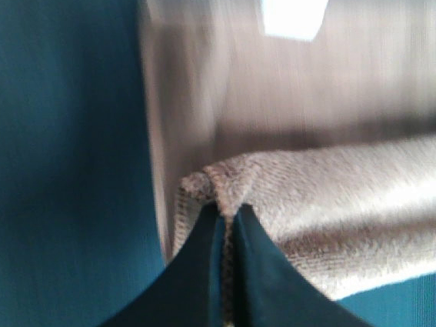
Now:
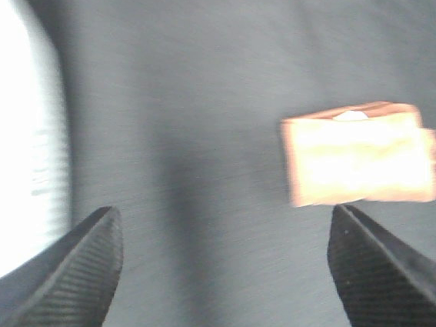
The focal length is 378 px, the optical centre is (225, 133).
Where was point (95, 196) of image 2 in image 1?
out of view
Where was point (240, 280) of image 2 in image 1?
out of view
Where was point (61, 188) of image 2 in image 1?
out of view
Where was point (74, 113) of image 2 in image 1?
out of view
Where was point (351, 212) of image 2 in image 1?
on the gripper
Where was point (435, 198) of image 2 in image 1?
out of view
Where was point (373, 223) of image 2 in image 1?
on the gripper
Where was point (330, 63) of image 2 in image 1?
out of view
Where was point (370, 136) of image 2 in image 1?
out of view
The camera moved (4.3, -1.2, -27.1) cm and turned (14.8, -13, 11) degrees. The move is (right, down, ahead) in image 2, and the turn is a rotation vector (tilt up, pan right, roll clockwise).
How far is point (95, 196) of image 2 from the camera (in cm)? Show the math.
In image 1: out of view, so can't triangulate
Depth by eye ≈ 42.9 cm
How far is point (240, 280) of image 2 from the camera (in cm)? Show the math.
In image 1: out of view, so can't triangulate
Depth by eye ≈ 42.9 cm
